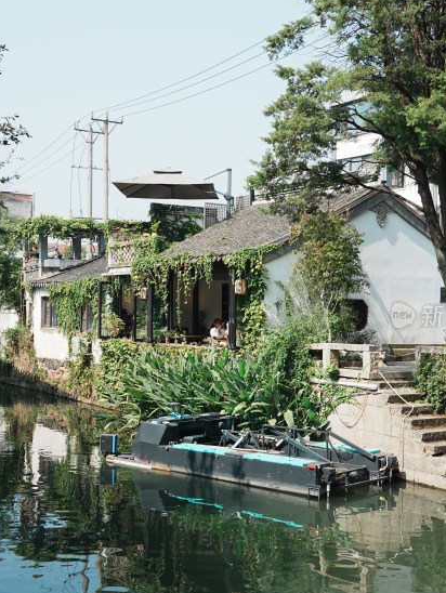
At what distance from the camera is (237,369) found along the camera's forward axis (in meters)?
19.9

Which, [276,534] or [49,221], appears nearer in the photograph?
[276,534]

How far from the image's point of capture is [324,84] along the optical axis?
17.1 metres

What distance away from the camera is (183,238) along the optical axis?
35804 mm

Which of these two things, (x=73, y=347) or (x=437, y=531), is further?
(x=73, y=347)

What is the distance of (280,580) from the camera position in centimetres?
1087

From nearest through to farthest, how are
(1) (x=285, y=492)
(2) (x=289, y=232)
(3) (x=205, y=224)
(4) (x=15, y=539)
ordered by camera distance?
(4) (x=15, y=539) < (1) (x=285, y=492) < (2) (x=289, y=232) < (3) (x=205, y=224)

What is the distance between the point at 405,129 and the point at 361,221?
25.1ft

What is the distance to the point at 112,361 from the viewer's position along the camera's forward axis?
29.9 meters

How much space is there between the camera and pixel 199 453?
17.3 meters

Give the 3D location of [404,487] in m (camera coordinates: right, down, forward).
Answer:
(3.50, 3.68, 16.02)

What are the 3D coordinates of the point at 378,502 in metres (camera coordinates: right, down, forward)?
(2.80, 3.71, 14.98)

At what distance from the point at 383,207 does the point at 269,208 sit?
586 cm

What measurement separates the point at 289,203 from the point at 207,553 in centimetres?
899

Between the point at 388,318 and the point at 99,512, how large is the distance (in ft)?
39.5

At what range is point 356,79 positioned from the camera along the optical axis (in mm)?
16496

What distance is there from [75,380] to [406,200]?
1555 centimetres

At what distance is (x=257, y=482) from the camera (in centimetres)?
1618

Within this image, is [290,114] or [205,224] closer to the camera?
[290,114]

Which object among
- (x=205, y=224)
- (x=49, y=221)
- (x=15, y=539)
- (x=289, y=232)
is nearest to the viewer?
(x=15, y=539)

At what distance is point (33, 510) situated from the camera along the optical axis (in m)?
15.0

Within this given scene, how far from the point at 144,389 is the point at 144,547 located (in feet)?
31.7

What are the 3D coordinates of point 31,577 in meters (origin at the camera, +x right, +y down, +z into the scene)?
(-2.51, 3.69, 11.06)
